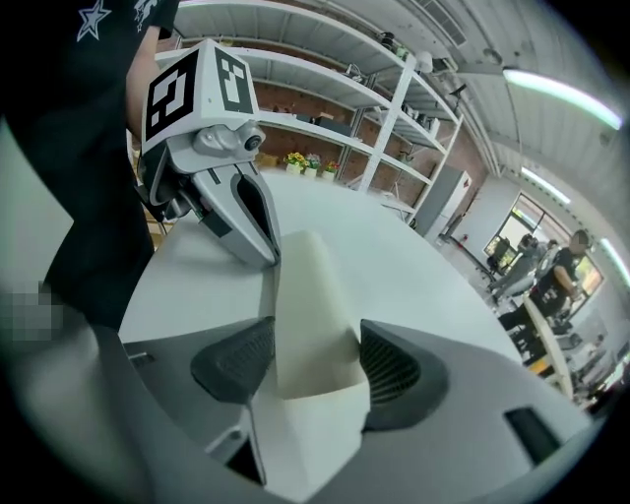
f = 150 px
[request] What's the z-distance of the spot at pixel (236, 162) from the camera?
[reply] ~12.2 cm
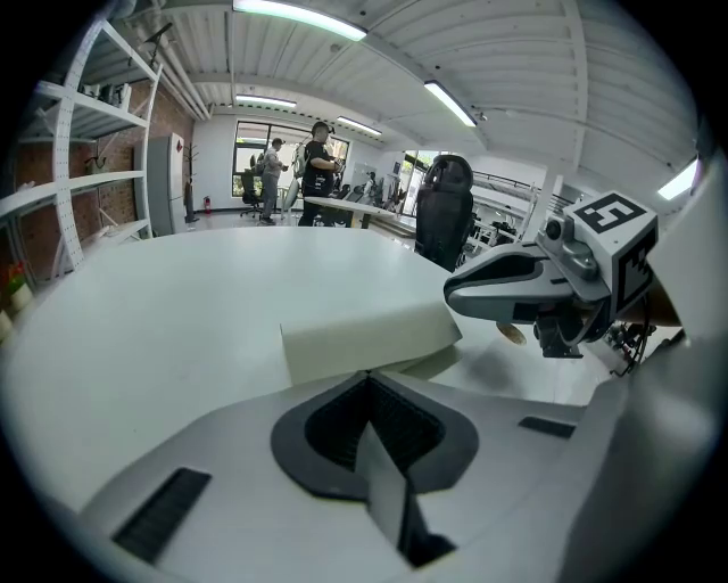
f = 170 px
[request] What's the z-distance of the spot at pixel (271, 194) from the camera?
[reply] ~298.0 cm
